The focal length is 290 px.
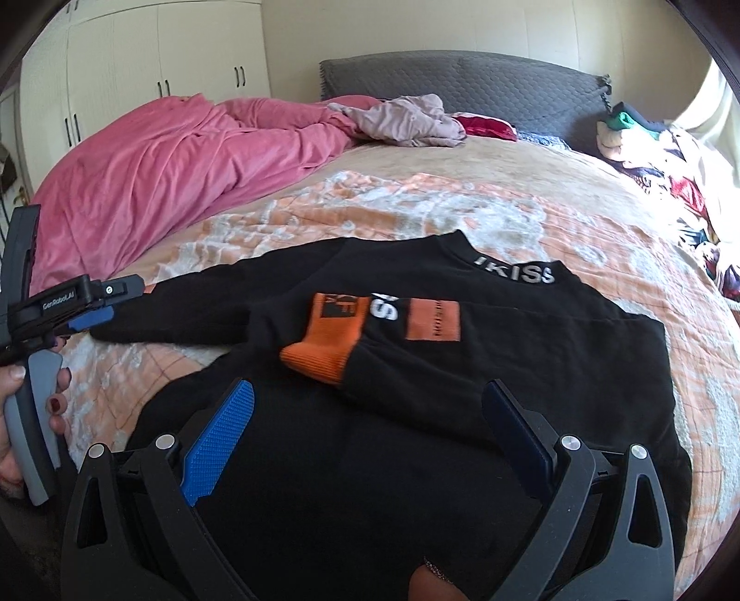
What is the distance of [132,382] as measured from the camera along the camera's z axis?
198mm

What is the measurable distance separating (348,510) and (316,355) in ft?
0.349

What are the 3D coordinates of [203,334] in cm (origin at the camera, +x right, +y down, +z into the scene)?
(-15.2, 2.8, 22.9)

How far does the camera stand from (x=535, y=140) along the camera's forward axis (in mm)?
1249

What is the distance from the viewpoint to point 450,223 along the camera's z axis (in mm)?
376

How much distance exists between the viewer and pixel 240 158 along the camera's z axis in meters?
0.543

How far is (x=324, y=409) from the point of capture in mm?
174

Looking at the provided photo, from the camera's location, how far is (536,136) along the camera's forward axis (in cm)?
127.8

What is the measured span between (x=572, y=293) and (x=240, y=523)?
1.117ft

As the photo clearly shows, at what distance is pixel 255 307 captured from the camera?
0.756ft

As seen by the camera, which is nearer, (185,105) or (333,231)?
(333,231)

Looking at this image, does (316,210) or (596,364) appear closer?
(596,364)

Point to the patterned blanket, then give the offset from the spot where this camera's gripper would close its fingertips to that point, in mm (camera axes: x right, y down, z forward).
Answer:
(601,241), offset (394, -142, 221)

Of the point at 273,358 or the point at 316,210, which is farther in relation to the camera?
the point at 316,210

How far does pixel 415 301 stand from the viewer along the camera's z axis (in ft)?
0.798

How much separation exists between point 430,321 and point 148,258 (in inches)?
21.18

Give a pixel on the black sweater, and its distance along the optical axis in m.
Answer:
[416,416], 0.158 m

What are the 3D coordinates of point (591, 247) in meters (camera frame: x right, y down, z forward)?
(0.347, -0.087, 0.335)

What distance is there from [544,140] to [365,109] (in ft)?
3.563
